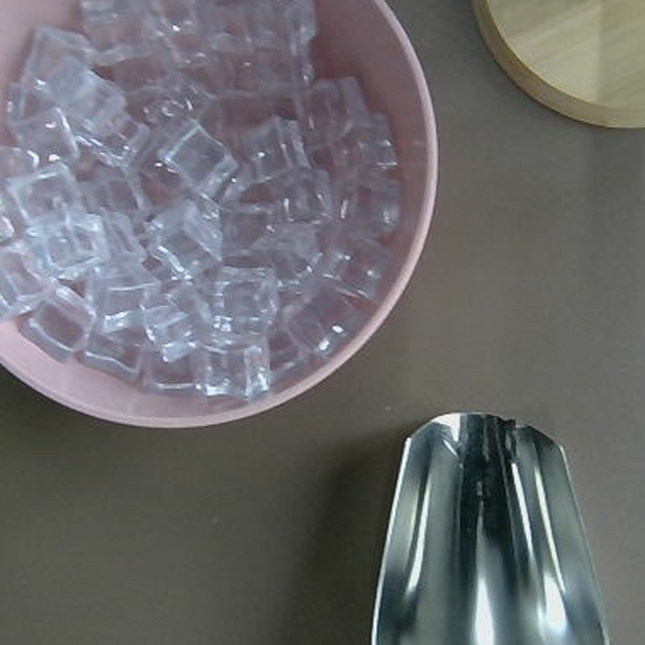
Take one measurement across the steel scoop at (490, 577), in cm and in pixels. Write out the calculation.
Physical span ≈ 9.5 cm
Edge pixels: (379, 577), (594, 577)
Apparent span = 594 - 379 = 215 px
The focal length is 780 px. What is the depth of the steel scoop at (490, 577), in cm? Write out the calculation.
Depth = focal length * physical span / apparent span = 780 * 9.5 / 215 = 34.5 cm
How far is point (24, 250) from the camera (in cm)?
32.2
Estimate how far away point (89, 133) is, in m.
0.345
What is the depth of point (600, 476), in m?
0.370
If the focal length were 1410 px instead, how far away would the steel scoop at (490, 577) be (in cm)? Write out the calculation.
Depth = focal length * physical span / apparent span = 1410 * 9.5 / 215 = 62.3 cm
